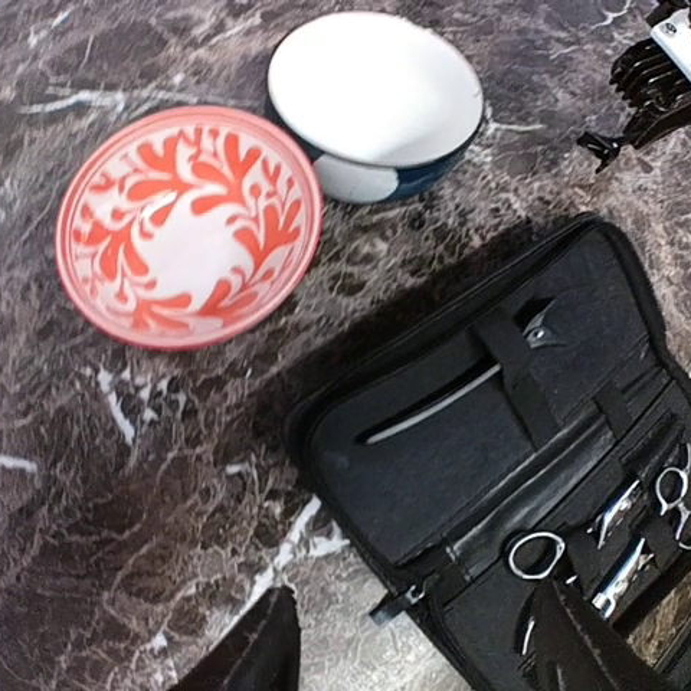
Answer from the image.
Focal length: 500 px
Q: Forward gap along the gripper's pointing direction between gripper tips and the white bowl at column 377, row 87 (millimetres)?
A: 223 mm
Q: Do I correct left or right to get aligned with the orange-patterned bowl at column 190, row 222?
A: left
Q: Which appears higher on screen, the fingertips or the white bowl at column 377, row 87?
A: the white bowl at column 377, row 87
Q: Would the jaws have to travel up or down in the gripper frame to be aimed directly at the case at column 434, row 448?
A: down
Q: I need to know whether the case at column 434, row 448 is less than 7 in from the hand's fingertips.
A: yes
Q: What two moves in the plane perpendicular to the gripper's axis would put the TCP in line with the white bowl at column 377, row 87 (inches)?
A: 0.8 in to the left, 4.6 in up
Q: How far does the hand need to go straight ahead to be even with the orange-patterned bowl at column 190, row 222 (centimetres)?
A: 16.7 cm
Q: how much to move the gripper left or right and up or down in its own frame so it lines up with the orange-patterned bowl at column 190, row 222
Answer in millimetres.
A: 111 mm to the left, 53 mm up
